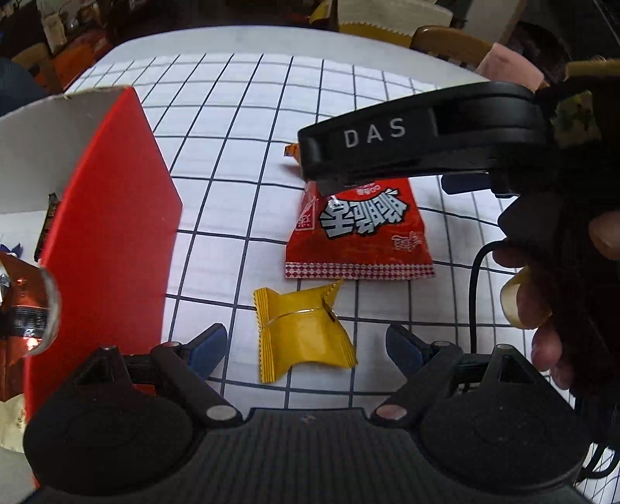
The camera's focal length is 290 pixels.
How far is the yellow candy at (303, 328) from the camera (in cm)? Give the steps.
Physical size: about 5.0 cm
Edge pixels: (259, 337), (339, 322)
Size in the image = sqrt((339 - 259)^2 + (337 - 322)^2) = 81 px
Distance from the camera = focal length * physical size / size in the image = 290 * 5.0 / 81 = 17.9 cm
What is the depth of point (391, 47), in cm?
35.7
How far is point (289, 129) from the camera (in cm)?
24.5
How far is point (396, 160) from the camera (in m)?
0.080
